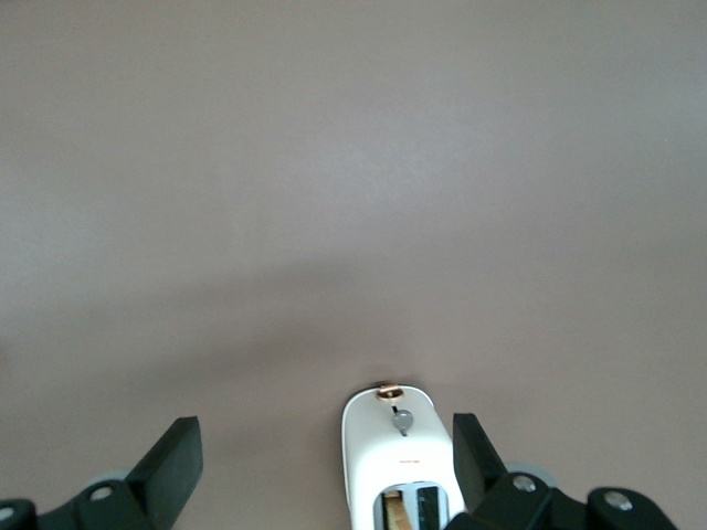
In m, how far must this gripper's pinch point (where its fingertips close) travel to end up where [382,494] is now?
0.401

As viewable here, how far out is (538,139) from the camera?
1.954ft

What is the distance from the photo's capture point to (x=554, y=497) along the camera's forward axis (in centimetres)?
10.4

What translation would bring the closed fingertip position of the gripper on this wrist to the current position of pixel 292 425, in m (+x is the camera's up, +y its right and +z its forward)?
(-0.174, -0.084, 0.464)

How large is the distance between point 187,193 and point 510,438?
1.955 feet

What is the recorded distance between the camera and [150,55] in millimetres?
551

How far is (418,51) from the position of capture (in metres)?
0.572

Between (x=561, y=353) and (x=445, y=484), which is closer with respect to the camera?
(x=445, y=484)

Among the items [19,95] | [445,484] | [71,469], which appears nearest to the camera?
[445,484]

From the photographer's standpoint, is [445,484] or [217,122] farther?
[217,122]

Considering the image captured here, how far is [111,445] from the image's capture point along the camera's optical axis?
2.015 ft

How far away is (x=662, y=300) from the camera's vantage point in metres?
0.639

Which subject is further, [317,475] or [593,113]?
[317,475]

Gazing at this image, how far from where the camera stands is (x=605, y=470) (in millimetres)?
671

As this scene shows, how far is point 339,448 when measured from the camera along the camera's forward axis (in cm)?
63.7

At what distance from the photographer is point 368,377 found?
625 mm

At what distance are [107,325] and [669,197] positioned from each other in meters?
0.825

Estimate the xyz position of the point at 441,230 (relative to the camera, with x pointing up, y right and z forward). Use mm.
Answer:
(52, 120, 604)

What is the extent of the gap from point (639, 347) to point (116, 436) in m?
0.789

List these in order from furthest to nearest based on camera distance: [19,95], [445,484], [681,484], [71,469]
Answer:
[681,484]
[71,469]
[19,95]
[445,484]

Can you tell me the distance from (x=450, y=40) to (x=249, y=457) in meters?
0.657

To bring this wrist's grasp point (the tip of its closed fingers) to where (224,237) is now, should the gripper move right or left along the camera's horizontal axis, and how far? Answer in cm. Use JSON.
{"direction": "left", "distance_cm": 17.0}

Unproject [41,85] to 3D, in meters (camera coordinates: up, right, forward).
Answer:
(0.234, -0.407, 0.547)

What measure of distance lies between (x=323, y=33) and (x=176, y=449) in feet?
1.856

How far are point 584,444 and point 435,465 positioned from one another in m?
0.332

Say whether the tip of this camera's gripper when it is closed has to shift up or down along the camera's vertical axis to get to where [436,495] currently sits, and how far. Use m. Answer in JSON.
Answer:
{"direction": "down", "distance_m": 0.207}

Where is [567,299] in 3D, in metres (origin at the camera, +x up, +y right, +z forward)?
(-0.049, 0.312, 0.629)
